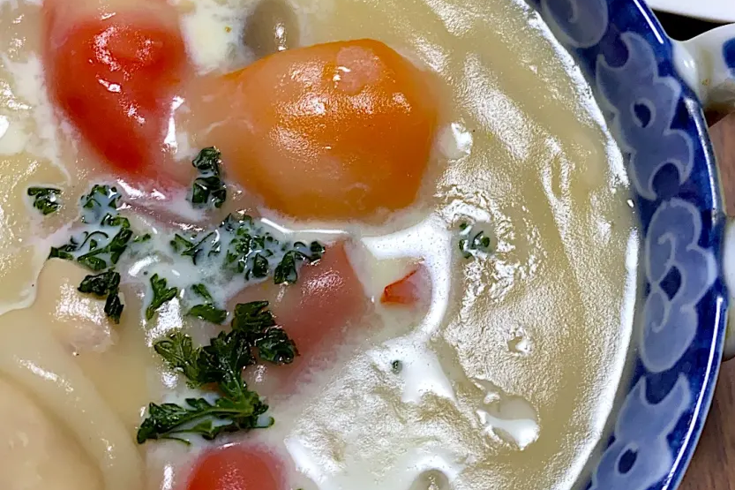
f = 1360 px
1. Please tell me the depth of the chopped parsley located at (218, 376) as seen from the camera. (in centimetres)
20.7 centimetres or so.
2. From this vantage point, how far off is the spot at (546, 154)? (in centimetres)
About 23.1 centimetres from the camera.
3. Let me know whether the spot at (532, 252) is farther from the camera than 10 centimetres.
Yes.
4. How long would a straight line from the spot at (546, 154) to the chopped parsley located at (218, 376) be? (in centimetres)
Around 6.6 centimetres, point to point.
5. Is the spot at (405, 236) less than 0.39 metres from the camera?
Yes.
